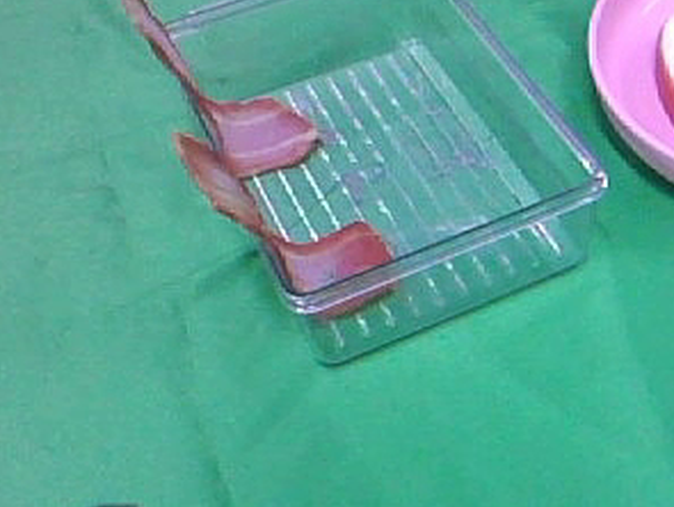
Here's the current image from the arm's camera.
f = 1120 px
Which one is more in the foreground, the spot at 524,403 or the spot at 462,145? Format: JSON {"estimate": "spot at 524,403"}
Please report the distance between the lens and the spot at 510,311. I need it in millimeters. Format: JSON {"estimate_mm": 451}
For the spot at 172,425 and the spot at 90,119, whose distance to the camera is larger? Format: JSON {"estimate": "spot at 90,119"}
